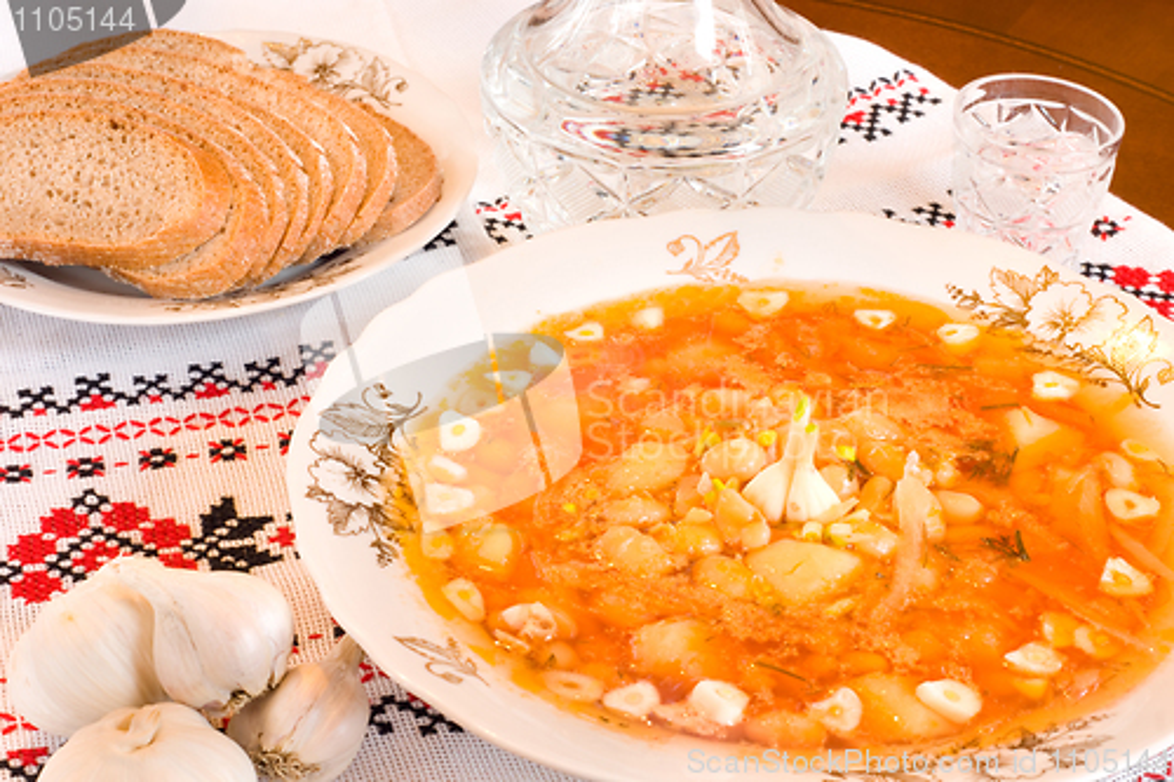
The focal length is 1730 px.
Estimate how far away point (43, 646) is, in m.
0.348
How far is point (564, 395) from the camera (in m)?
0.431
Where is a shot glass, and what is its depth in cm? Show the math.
Pixel: (1034, 160)
Edges: (1015, 73), (1057, 261)
Size in pixels = sqrt((1057 - 1015)^2 + (261 - 73)^2) = 193 px
True size ≈ 5.5 cm
Depth = focal length * true size / size in pixels = 1730 * 5.5 / 193 = 49.3 cm
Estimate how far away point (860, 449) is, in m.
0.407
